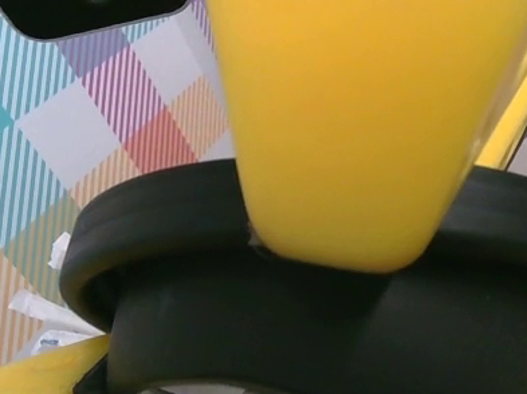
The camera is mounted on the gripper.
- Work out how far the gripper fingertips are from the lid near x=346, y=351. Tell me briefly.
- The lid near x=346, y=351 is located 3.2 cm from the end effector's fingertips.
